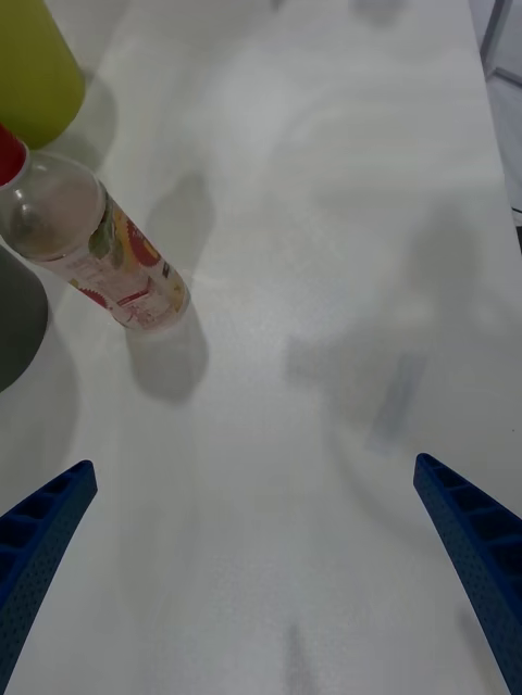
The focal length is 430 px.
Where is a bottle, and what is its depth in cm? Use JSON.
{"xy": [60, 215], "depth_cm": 24.0}
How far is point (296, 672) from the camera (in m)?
0.288
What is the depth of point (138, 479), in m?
0.351
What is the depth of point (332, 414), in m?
0.332
